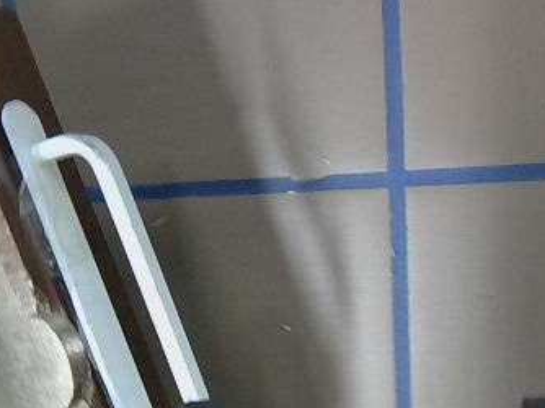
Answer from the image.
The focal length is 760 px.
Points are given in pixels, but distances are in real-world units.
[request] Estimate the distance that separates the point at (56, 5) and the point at (28, 268). A rough figure will do. Write numbers in words.
[reply] Twenty-three centimetres.
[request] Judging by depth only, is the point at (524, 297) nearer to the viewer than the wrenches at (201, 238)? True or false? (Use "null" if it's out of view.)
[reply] null
